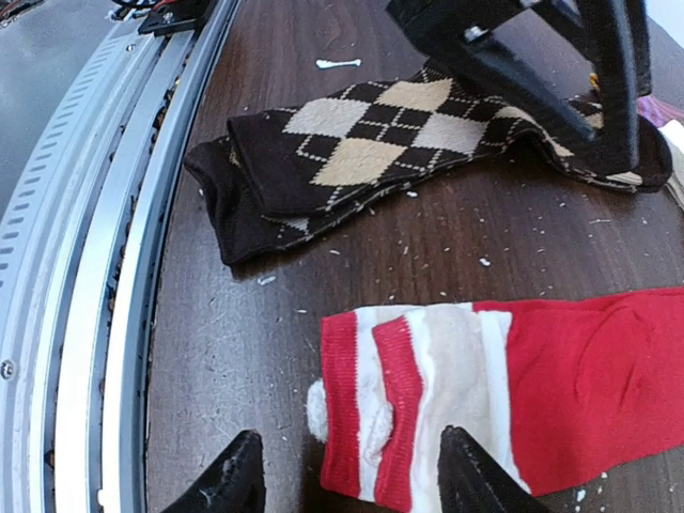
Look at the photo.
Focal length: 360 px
teleop check: sideways distance from claw to the argyle sock at (291,171) (cm)? No need to be exact.
Answer: 3 cm left
Is the red sock at (596,363) to the gripper's left or to its right?
Answer: Right
What's the approach-axis offset to the argyle sock at (291,171) from the fingertips (cm)? No need to be exact.
Answer: 11 cm
How far away along the pointing direction is the red sock at (596,363) from the gripper fingertips (cm)? No need to be exact.
Answer: 4 cm
I'm the arm. In my wrist camera, how far is the argyle sock at (291,171) above or below where I'm pointing (cm)? No need to be exact.
Answer: 5 cm up
